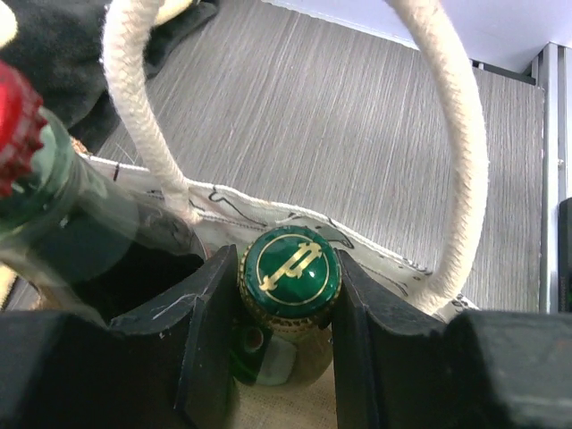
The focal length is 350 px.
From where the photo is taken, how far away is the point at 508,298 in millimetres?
298

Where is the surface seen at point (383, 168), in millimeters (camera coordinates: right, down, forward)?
(93, -45, 333)

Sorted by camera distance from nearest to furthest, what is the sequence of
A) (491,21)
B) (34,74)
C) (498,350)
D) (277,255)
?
(498,350) < (277,255) < (34,74) < (491,21)

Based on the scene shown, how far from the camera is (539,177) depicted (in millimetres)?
347

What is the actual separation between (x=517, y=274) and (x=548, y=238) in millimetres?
51

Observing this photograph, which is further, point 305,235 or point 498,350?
point 305,235

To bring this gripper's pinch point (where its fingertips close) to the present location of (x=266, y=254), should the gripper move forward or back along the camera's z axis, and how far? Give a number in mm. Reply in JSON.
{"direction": "back", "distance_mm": 51}

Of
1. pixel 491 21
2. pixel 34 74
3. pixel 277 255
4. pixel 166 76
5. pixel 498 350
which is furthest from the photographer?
pixel 491 21

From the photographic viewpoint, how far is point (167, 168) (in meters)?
0.126

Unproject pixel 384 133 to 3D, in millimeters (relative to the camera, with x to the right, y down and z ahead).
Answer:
(98, -82, 348)

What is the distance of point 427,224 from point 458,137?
0.768 ft

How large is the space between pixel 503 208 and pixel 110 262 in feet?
1.148

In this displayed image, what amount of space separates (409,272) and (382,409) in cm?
9.0

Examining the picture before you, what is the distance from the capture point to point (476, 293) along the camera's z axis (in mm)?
296

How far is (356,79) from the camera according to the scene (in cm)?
36.9

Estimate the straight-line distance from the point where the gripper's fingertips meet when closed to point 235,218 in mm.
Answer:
26

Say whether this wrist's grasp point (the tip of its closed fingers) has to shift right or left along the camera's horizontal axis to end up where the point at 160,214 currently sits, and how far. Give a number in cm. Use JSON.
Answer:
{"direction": "left", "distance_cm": 4.0}

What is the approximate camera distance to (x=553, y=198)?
0.337 metres

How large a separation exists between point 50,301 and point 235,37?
0.353 meters

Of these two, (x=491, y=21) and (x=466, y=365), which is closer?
(x=466, y=365)

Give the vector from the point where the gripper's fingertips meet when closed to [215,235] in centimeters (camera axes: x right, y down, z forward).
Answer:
(-3.1, -0.8, 1.6)

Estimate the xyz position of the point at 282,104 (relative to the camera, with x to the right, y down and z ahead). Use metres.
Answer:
(-0.003, -0.112, 0.349)

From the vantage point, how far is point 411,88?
14.68 inches

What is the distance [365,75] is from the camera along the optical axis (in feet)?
1.224

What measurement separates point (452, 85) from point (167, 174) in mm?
97

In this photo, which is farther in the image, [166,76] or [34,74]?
[166,76]

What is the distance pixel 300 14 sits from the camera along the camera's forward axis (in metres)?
0.397
